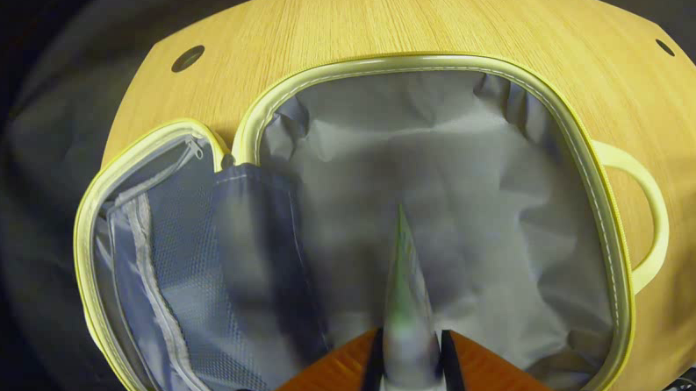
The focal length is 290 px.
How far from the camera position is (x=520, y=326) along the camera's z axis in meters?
0.17

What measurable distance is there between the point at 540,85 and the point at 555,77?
135 mm

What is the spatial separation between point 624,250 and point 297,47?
14.68 inches

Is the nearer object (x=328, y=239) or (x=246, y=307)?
(x=246, y=307)

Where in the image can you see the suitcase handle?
(660, 211)

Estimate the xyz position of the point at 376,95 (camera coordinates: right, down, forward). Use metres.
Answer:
(0.018, -0.086, 0.200)

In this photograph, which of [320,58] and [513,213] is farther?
[320,58]

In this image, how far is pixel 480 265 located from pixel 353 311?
10.5cm

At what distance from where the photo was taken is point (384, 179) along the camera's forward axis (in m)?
0.22

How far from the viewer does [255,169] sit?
0.17m

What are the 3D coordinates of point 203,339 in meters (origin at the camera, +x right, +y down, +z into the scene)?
(-0.128, 0.125, 0.179)

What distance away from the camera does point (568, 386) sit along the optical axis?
11.2cm

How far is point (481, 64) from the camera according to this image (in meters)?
0.17

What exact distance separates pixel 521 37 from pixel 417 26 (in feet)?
0.43

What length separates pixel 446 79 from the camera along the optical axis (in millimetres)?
182

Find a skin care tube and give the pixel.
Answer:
(407,309)

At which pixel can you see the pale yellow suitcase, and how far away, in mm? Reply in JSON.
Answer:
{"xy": [606, 185], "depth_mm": 122}

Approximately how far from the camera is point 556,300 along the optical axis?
159mm

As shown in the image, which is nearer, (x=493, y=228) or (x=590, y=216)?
(x=590, y=216)

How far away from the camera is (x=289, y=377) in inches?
5.07
